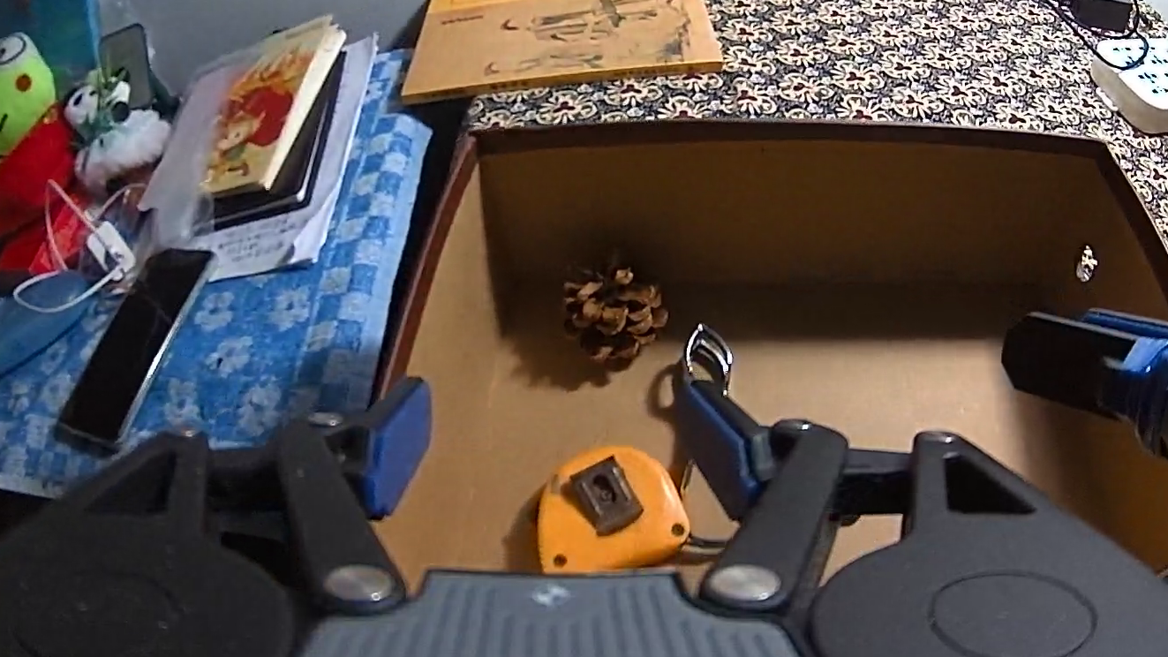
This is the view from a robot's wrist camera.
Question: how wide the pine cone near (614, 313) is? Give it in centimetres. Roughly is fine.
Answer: 5 cm.

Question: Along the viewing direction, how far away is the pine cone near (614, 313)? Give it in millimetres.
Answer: 303 mm.

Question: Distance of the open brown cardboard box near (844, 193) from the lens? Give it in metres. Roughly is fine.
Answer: 0.29 m.

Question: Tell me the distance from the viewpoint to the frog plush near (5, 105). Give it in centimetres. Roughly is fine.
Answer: 46 cm.

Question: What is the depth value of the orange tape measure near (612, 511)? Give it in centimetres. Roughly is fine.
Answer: 25 cm.

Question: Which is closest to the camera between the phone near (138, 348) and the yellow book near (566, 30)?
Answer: The phone.

